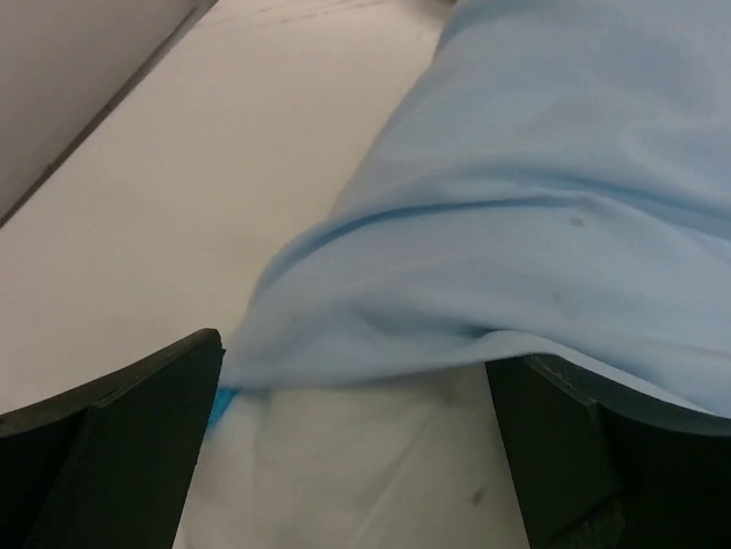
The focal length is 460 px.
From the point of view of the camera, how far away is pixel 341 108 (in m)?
0.465

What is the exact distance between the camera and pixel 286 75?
50.1 cm

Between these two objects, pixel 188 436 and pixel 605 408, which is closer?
pixel 605 408

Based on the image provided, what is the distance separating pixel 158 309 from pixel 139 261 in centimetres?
5.7

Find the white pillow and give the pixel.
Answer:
[366, 481]

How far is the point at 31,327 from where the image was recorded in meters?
0.394

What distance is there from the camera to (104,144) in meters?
0.494

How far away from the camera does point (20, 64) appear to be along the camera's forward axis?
0.523 metres

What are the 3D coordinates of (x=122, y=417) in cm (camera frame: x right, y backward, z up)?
(-4.8, -9.0, -2.8)

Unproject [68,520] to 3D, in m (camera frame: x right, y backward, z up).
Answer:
(-0.049, -0.074, -0.040)

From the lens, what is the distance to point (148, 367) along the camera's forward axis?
0.349ft

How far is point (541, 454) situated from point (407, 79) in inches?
17.38

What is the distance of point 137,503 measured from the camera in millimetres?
95

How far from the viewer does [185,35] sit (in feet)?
1.868

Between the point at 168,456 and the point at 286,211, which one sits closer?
the point at 168,456

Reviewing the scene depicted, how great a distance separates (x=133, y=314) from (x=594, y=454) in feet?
1.265

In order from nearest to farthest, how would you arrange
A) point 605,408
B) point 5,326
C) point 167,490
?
1. point 605,408
2. point 167,490
3. point 5,326

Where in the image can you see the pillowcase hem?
[458, 330]
